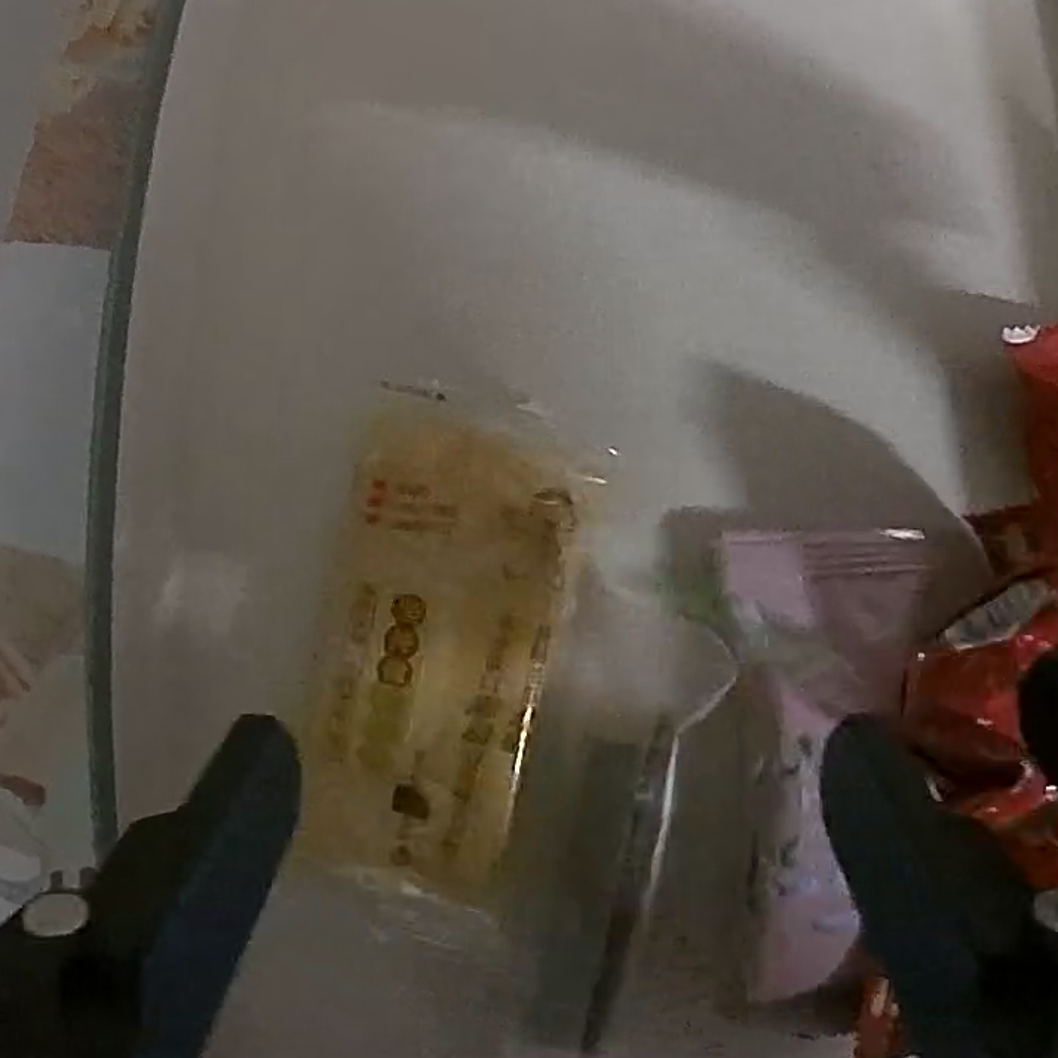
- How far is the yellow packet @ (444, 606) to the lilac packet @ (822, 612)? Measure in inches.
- 2.6 in
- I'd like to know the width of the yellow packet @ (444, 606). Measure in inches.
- 1.5 in
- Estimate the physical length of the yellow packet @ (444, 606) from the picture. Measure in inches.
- 3.2 in
